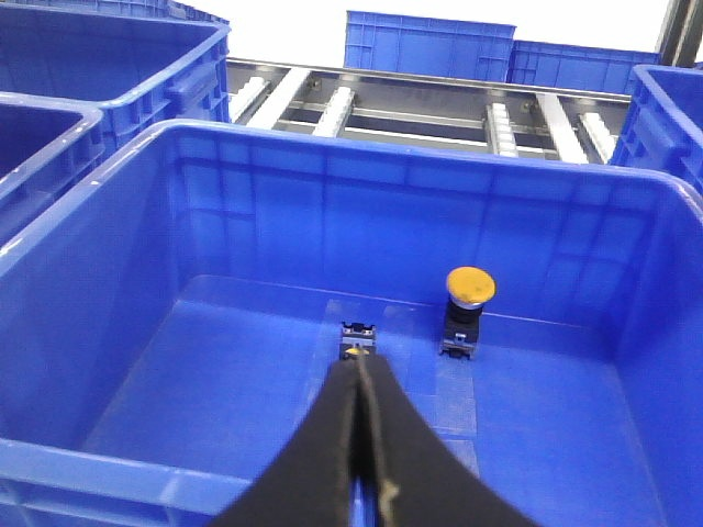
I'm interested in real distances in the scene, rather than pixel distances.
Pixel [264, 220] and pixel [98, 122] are 0.154 metres apart.
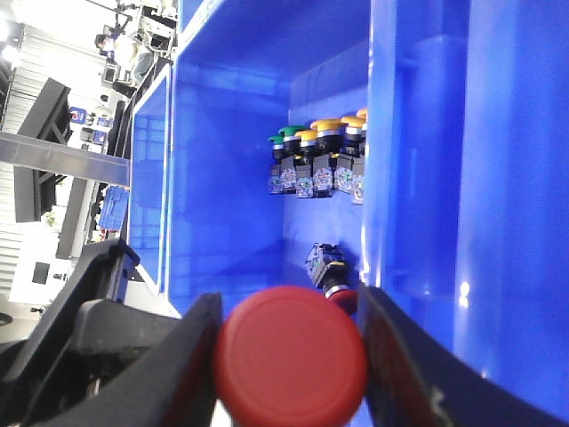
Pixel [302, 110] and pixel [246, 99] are 0.077 metres apart.
